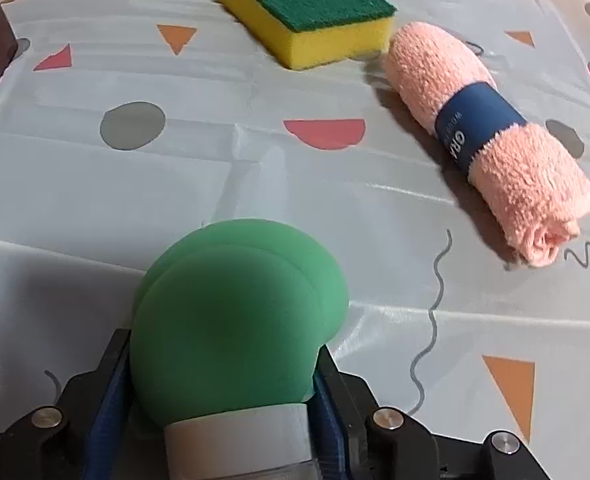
What's the depth of the patterned tablecloth near (x=251, y=139) in this frame? In mm, please. Roughly is fine. Say it as you would aloud.
Answer: One hundred seventy-four millimetres
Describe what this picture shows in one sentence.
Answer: A gripper is at a rounded green and white object above a grey patterned cloth, with a pink towel and a green and yellow sponge lying nearby.
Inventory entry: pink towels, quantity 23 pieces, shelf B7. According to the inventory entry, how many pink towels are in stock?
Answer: There are 23 pieces in stock.
Determine whether the point at (x=287, y=66) is positioned at a distance of less than 440 millimetres from the camera. (yes/no)
Answer: Yes
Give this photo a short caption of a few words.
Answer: Gripper above a patterned cloth
The point at (x=406, y=21) nearer to the lens than the rolled pink towel near (x=491, y=139)? (yes/no)
Answer: No
Which of the yellow-green sponge near (x=301, y=9) and the point near (x=238, y=326) is at the greater distance from the camera?
Answer: The yellow-green sponge
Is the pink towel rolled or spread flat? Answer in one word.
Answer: Rolled
